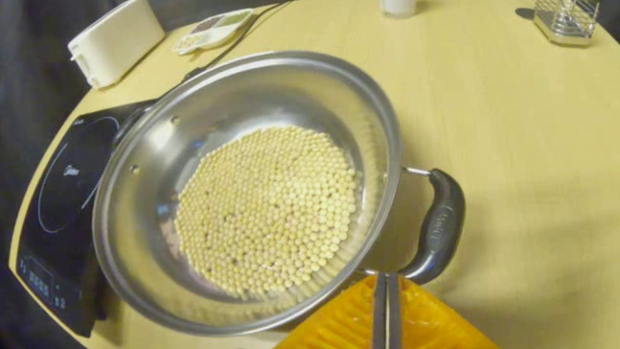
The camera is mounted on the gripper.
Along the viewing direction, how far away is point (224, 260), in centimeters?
It's 25.4 centimeters away.
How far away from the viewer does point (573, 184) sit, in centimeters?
Point (573, 184) sits about 19.1 centimeters away.
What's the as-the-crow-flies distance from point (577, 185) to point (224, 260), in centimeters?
Just about 31.3 centimeters.
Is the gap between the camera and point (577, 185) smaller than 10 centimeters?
No
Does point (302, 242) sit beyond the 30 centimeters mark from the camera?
No
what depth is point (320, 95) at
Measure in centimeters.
That's 28.1 centimeters.
